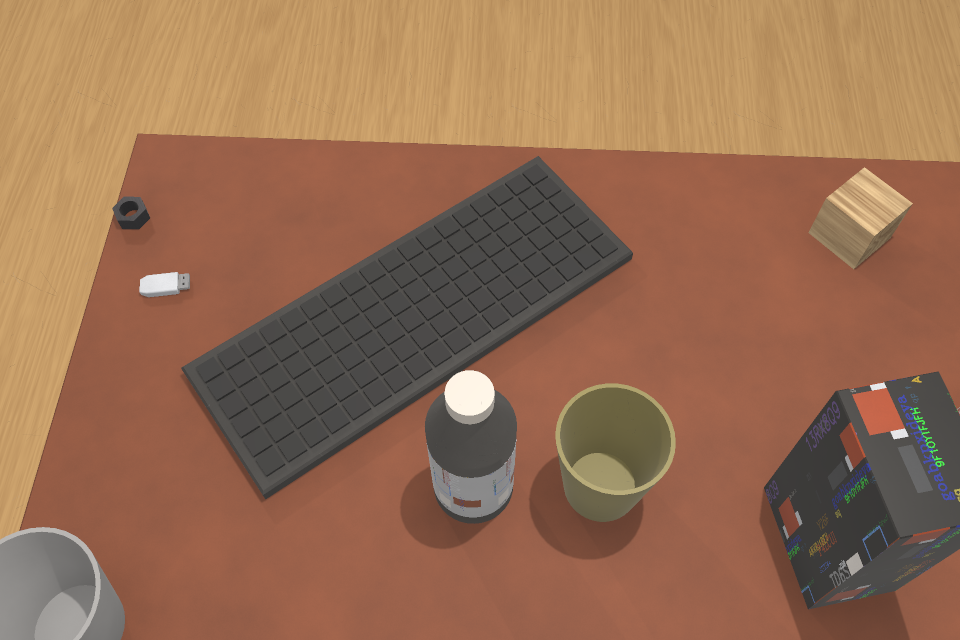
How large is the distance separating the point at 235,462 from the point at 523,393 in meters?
0.228

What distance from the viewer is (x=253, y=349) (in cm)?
74.8

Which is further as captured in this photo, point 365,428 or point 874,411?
point 365,428

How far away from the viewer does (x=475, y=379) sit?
572 millimetres

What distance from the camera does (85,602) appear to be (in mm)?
665

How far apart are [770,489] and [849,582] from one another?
0.340 feet

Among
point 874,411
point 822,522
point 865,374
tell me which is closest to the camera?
point 874,411

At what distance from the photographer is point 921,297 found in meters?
0.786

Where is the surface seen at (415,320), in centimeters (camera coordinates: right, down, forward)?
(-5.2, 0.0, 76.0)

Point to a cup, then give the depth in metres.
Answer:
[612, 449], 0.709 metres

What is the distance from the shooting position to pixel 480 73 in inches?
68.29

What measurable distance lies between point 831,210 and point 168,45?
54.87 inches

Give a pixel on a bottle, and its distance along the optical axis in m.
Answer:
(471, 448), 0.587 m

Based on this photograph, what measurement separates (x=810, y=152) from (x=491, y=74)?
58.2 cm

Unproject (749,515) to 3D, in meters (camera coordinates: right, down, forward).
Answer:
(0.198, 0.144, 0.696)

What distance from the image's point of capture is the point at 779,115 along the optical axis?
1.679 m

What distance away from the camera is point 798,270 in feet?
2.626

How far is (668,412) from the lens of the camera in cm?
73.7

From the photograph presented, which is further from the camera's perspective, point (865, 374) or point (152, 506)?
point (865, 374)
